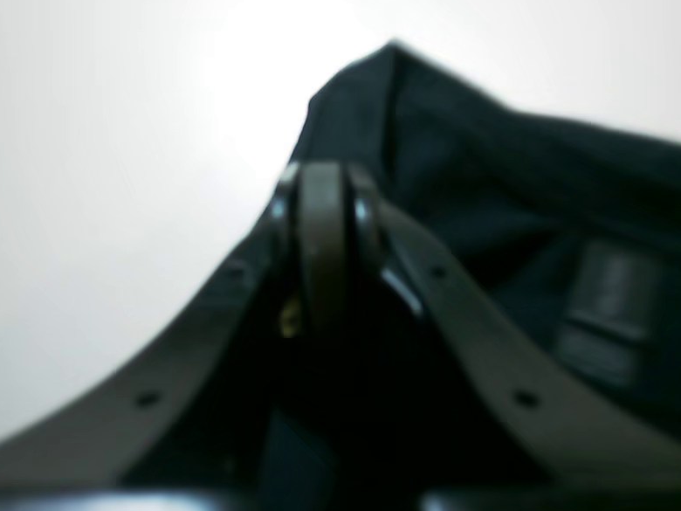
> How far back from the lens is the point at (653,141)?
About 18.6 cm
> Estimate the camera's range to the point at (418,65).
About 21.3 cm
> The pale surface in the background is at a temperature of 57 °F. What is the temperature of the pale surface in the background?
57 °F
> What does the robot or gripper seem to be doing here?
Handling a piece of cloth
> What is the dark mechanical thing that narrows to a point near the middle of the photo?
It looks like the gripper holding the camera.
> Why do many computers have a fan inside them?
A fan moves air over the hot parts to keep them from overheating.
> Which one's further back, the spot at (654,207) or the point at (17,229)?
The point at (17,229)
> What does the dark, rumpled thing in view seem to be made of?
It seems to be made of soft fabric.
